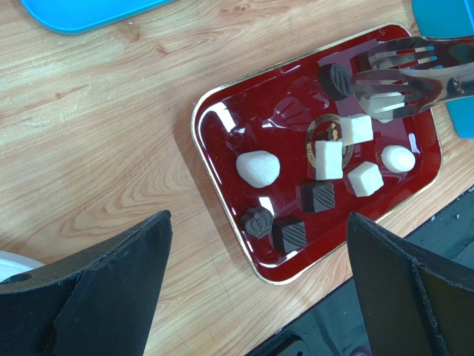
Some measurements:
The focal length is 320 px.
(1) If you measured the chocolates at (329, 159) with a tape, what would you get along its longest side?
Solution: Around 34 mm, longest side.
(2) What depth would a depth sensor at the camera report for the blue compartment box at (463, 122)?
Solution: Maybe 360 mm.
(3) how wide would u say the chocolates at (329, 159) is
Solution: Just about 24 mm.
